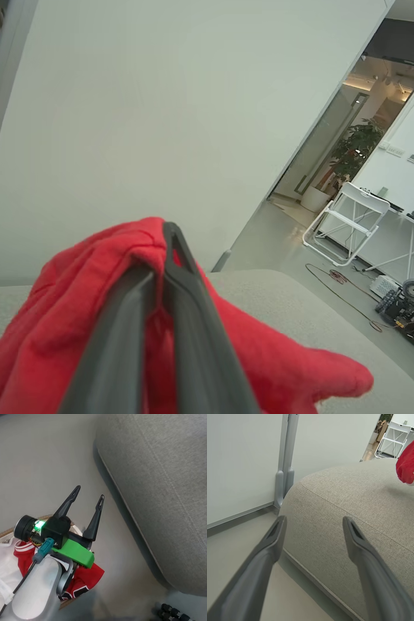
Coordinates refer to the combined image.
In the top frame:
Of the two, point [290, 36] and point [401, 337], which is closest to the camera?
=> point [290, 36]
depth check: point [372, 115] beyond point [13, 48]? Write 1 for yes and 0 for no.
=> 1
Between point [274, 208] and point [374, 155], which is further from where the shot was taken?
=> point [274, 208]
In this photo, does point [172, 153] lie less than 6 feet from the point the shot was taken from? Write 1 for yes and 0 for no.
=> 1
